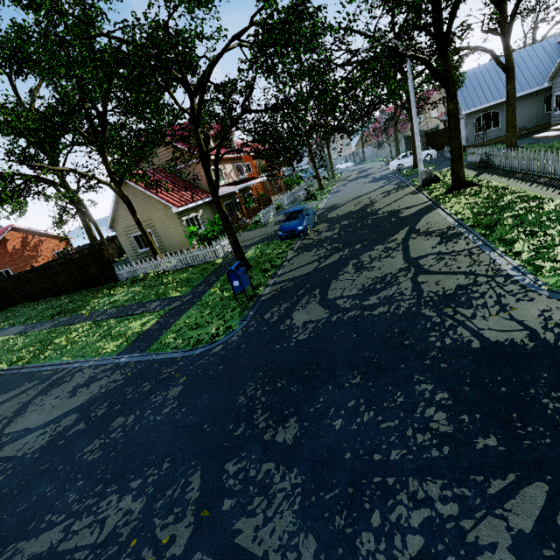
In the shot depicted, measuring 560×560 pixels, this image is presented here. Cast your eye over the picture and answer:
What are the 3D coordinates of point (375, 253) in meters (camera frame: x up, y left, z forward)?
(0.96, -3.46, 10.12)

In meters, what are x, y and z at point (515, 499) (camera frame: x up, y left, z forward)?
(-2.21, -2.38, 2.82)

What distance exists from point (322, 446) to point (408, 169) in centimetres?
2963

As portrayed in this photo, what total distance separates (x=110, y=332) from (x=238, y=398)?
26.2ft

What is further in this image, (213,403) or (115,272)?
(115,272)

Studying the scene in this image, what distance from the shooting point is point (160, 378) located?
686 cm

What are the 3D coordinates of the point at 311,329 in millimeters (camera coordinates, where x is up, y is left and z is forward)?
(-1202, -777, 6809)

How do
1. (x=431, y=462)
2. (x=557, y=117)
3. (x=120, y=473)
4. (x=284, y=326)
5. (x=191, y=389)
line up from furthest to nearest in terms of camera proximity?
(x=557, y=117) > (x=284, y=326) > (x=191, y=389) > (x=120, y=473) > (x=431, y=462)

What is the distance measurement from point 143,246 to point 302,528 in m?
24.4

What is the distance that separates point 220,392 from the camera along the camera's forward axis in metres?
5.70

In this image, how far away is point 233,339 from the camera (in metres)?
7.51

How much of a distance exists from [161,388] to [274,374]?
9.19ft

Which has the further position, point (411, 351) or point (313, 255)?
point (313, 255)

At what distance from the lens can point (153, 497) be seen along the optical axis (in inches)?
159

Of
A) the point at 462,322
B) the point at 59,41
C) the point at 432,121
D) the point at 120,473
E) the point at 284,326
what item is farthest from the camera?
the point at 432,121

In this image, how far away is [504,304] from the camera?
5516mm

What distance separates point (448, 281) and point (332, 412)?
15.3 feet

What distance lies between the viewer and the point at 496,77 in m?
24.2

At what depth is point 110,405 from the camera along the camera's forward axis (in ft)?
21.2

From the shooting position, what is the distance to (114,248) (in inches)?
1282

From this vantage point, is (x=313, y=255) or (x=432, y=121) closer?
(x=313, y=255)

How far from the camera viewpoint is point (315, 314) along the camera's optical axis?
742cm

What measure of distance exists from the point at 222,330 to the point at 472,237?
8.30 meters
